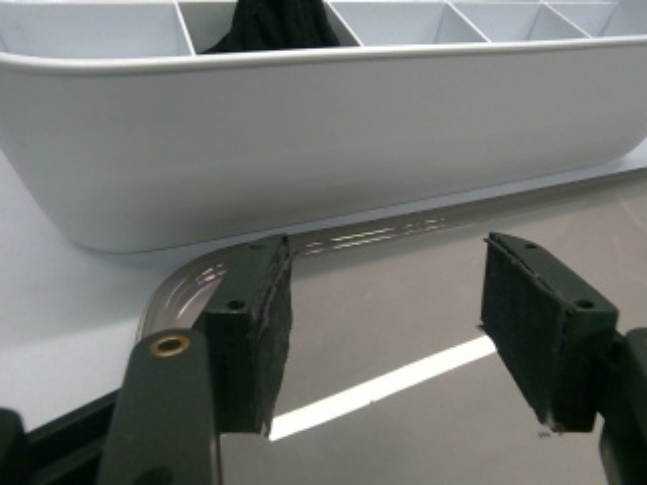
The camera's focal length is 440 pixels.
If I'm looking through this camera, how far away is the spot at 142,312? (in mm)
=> About 147 mm.
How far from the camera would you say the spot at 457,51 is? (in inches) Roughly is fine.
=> About 5 in.
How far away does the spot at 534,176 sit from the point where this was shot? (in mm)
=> About 215 mm.
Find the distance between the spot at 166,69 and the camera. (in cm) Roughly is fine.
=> About 10 cm.
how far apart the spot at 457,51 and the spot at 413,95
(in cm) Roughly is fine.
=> About 2 cm.
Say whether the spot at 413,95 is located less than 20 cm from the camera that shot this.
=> Yes.
